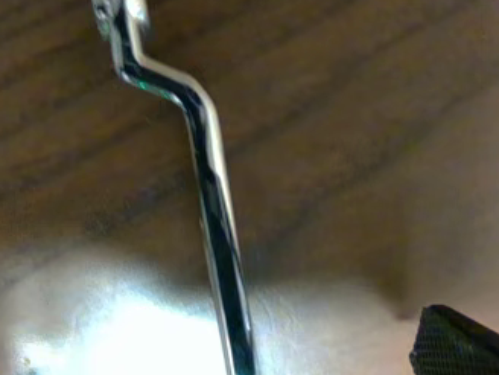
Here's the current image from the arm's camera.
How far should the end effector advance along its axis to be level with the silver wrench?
approximately 0.016 m

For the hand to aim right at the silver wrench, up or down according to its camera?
up

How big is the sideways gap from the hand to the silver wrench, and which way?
left: 0.010 m

